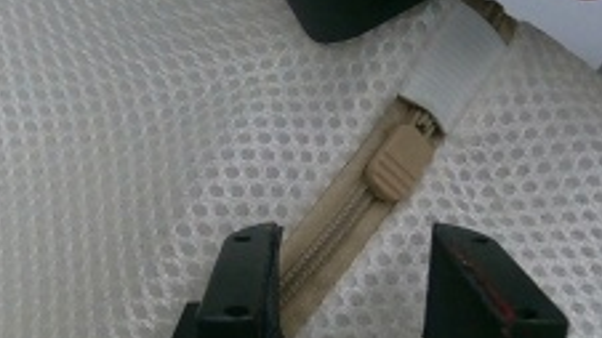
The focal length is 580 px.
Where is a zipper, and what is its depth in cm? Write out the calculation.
Location: (374, 182)
Edge pixels: (360, 148), (413, 188)
Size in pixels = √((413 − 360)² + (188 − 148)²) = 66 px
True size ≈ 1.5 cm
Distance = focal length × true size / size in pixels = 580 × 1.5 / 66 = 13.2 cm
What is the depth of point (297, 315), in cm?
12.6
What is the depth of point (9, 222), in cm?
13.7
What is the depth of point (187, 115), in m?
0.14
